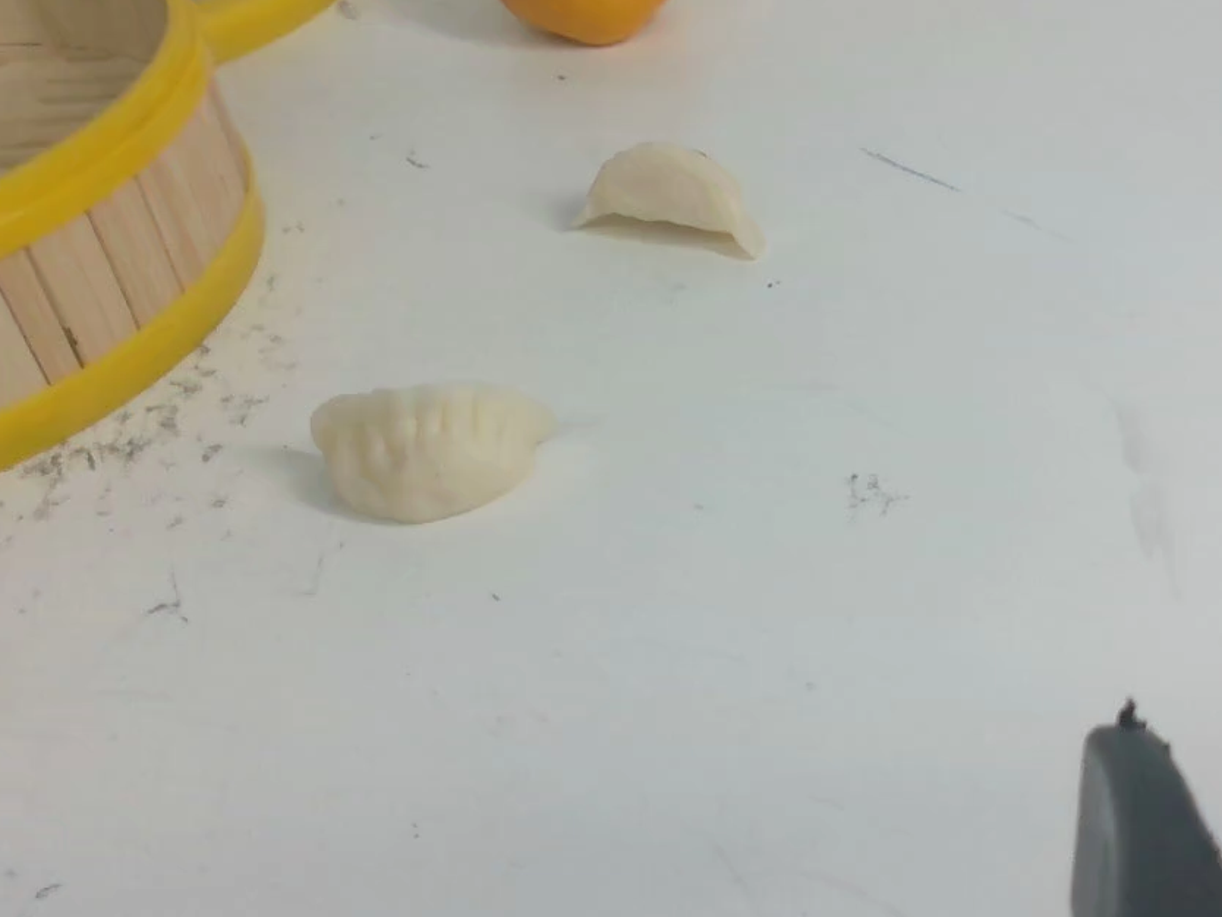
Q1. Compared to 0.8 inches, is the dumpling at [430, 444] wider?
A1. yes

Q2. How long is the dumpling at [430, 444] in actual size? No need to be exact.
A2. 2 inches

Q3. Let me know the depth of the dumpling at [430, 444]. No need to be exact.
A3. 12 inches

